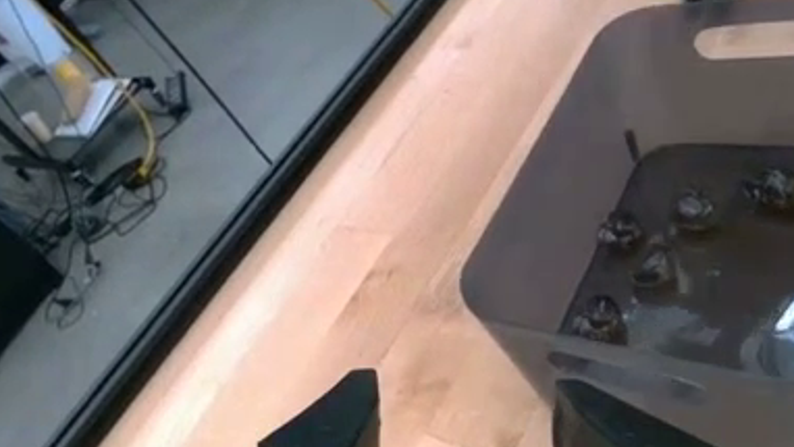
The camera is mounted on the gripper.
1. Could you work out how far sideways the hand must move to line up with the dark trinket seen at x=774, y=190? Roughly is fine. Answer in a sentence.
Relative to the jaws, the side-to-side position of the dark trinket seen at x=774, y=190 is 17 cm right.
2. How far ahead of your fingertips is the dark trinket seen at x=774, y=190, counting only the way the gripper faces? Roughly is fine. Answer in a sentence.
The forward distance from the fingertips along the tool axis to the dark trinket seen at x=774, y=190 is 22 cm.
